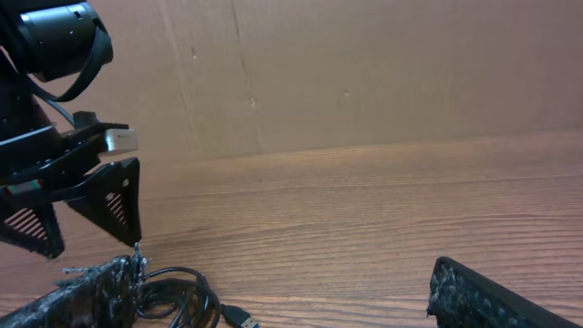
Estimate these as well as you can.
For this image, determine the depth of the point at (431, 41).
[a] 0.53m
[b] 0.88m
=> a
How big is the depth gap between the point at (175, 225) and the point at (258, 304)?
[a] 0.68m
[b] 0.15m
[c] 0.33m
=> b
So how far away from us is the point at (429, 46) in this picture?
[a] 0.34m
[b] 0.83m
[c] 0.53m
[d] 0.22m
=> c
which one is more distant the point at (315, 282) or the point at (543, 130)
[a] the point at (315, 282)
[b] the point at (543, 130)
=> b
The point at (342, 51) is how far from the camera?
[a] 0.88m
[b] 0.34m
[c] 0.55m
[d] 0.21m
=> c
From the point at (342, 51), how far is the point at (315, 282)?
[a] 1.82m
[b] 1.11m
[c] 0.42m
[d] 0.68m
=> c
